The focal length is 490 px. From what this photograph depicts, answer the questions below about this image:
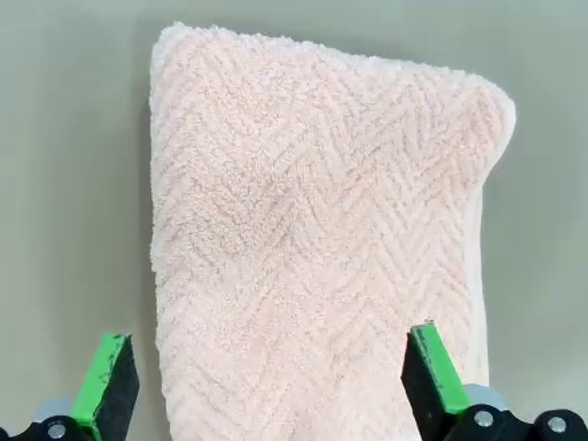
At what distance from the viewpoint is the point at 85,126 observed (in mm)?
225

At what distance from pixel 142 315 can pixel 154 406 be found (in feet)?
0.174

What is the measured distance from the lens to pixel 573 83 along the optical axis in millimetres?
425

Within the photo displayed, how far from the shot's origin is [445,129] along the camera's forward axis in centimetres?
26.4

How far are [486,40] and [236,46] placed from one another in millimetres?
243

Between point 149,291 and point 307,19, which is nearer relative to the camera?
point 149,291

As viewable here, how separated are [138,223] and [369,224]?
12.1cm

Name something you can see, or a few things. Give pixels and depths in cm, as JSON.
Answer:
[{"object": "towel", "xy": [312, 279], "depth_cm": 25.0}]

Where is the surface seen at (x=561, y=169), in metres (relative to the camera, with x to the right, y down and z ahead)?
(0.255, -0.046, 0.413)

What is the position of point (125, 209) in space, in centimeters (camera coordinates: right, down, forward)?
(-8.6, -0.5, 23.7)

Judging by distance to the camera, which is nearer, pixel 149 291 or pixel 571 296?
pixel 149 291

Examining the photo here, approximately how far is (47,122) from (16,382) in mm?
134

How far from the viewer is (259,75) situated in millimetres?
220

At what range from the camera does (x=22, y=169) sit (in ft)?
0.693

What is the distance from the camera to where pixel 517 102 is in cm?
37.8

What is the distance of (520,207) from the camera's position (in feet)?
1.252

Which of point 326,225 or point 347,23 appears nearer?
point 326,225

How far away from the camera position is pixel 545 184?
0.400 meters
